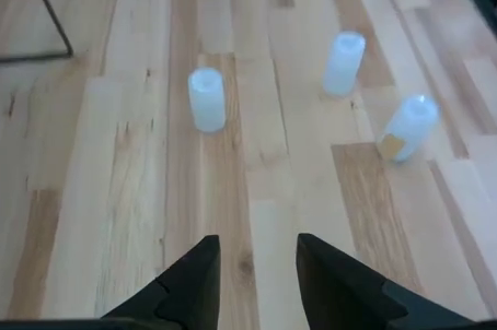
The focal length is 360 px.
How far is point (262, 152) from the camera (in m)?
0.36
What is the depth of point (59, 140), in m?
0.37
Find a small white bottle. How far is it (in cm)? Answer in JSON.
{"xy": [347, 50], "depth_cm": 34.1}
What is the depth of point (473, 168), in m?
0.34
